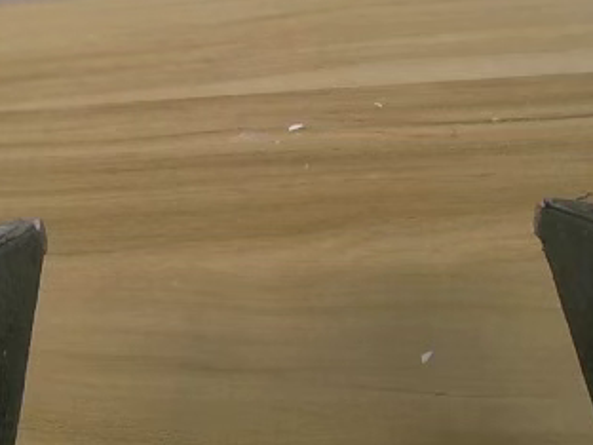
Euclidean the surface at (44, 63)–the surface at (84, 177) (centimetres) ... 7
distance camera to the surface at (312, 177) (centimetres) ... 21
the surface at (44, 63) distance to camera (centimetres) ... 27
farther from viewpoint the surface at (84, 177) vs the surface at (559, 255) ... surface at (84, 177)
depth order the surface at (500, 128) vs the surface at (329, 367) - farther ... surface at (500, 128)
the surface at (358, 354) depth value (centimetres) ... 17
